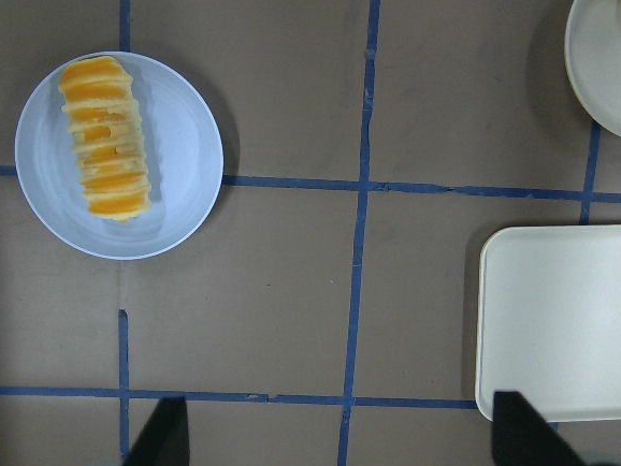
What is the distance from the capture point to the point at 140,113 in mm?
492

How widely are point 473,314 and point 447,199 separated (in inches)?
5.10

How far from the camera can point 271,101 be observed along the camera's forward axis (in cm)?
49.8

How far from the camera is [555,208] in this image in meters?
0.53

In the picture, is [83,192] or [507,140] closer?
[83,192]

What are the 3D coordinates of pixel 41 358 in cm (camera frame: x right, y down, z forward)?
(-28.9, 13.5, 53.2)

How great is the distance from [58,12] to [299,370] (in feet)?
1.44

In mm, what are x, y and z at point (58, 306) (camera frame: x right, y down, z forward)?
(-266, 78, 524)

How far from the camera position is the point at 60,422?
54.6cm

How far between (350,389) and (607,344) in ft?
0.94

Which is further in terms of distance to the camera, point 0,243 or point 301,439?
point 301,439

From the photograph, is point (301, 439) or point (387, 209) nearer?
point (387, 209)

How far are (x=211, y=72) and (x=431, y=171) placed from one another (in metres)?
0.24

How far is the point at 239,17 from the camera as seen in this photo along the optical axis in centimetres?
48.3

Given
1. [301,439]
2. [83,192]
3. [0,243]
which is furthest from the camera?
[301,439]

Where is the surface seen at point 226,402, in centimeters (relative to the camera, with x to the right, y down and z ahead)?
(-9.3, 18.6, 55.0)

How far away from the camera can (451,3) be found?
1.606ft

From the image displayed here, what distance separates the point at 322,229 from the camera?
0.52 m

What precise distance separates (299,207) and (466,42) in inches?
9.24

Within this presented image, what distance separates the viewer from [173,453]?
0.13m

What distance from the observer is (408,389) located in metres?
0.56

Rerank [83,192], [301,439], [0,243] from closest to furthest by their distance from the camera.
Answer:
1. [83,192]
2. [0,243]
3. [301,439]

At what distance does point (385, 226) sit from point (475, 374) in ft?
0.64
